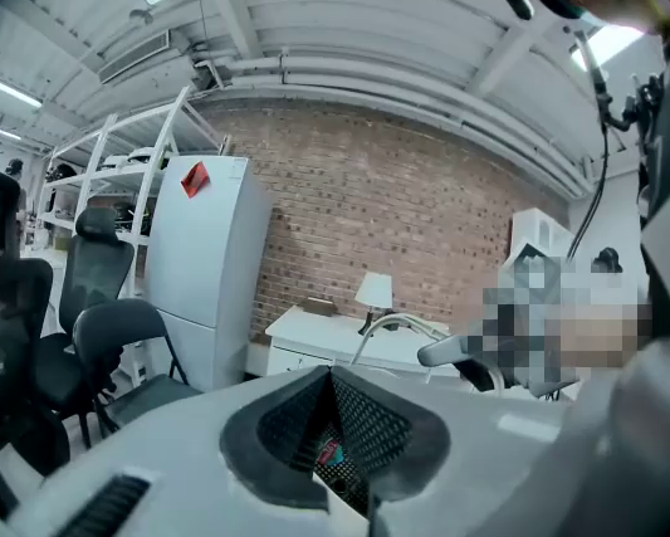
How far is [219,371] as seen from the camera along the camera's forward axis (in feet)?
3.036

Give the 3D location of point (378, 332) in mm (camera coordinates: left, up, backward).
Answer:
(-291, -422, -1197)

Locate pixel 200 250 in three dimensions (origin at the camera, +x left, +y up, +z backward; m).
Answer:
(0.656, 0.089, -0.808)

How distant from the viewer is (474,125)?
4.141 ft

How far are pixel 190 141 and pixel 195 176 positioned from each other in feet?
2.773

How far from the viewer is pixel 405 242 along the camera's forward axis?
57.78 inches

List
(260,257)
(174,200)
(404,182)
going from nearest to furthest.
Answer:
1. (174,200)
2. (260,257)
3. (404,182)

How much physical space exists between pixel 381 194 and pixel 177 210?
1.392 meters

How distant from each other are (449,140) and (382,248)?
4.223 ft

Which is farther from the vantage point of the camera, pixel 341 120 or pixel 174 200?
pixel 341 120

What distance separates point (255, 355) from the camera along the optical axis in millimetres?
1418

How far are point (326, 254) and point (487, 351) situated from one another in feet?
4.377

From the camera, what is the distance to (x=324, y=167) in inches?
56.86

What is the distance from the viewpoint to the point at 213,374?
2.782 feet

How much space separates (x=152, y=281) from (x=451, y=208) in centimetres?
220.7

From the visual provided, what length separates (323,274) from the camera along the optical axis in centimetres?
145.9

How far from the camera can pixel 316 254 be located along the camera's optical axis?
145.5cm

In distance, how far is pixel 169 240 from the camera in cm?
79.9

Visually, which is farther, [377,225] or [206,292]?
[377,225]

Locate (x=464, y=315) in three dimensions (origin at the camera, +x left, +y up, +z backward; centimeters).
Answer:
(-115.9, -41.0, -148.9)

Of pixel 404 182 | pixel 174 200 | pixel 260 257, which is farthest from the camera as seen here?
pixel 404 182

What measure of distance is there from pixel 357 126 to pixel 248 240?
1357 mm

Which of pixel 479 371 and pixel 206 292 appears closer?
pixel 479 371
